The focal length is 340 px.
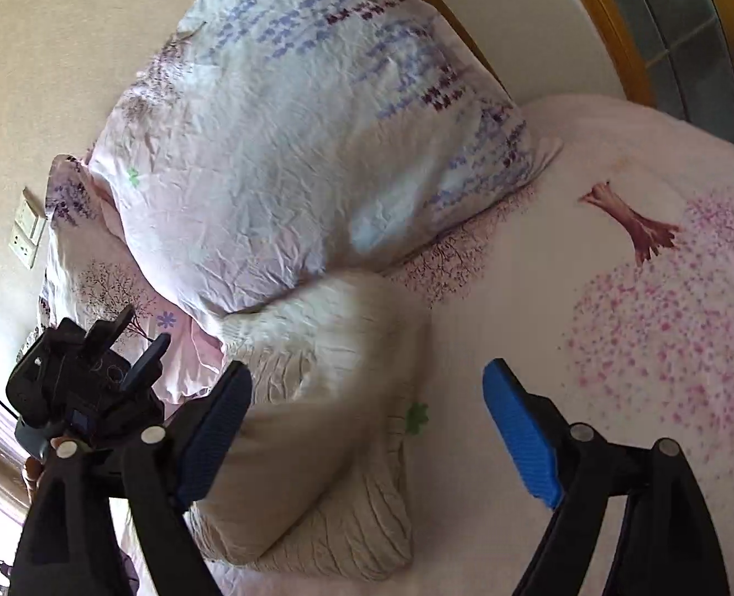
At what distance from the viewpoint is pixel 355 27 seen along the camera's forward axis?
0.20 m

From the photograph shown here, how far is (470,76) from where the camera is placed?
0.756 feet

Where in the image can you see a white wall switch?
(27,232)

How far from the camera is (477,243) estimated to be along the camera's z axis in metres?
0.28

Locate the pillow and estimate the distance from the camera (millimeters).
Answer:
(315, 149), 239 millimeters

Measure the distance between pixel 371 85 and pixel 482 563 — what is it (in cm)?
30.5

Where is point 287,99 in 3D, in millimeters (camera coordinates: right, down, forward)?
(-61, -149, 221)

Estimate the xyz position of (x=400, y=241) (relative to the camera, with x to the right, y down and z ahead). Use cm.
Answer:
(3.0, -5.1, 30.5)

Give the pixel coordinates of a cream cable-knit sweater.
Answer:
(326, 414)

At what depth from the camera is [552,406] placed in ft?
0.27

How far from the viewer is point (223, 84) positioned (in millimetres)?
220

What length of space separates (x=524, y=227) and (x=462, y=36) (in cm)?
24.6

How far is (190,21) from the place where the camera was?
0.21m

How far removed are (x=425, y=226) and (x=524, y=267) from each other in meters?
0.10

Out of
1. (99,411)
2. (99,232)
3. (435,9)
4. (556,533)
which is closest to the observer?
(556,533)

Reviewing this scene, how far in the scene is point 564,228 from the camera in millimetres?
225

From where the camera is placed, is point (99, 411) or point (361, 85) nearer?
point (99, 411)

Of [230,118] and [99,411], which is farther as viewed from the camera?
[230,118]

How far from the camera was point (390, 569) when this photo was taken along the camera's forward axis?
0.14 metres

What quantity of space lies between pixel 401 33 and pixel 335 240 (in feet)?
0.60

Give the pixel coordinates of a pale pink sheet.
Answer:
(646, 359)
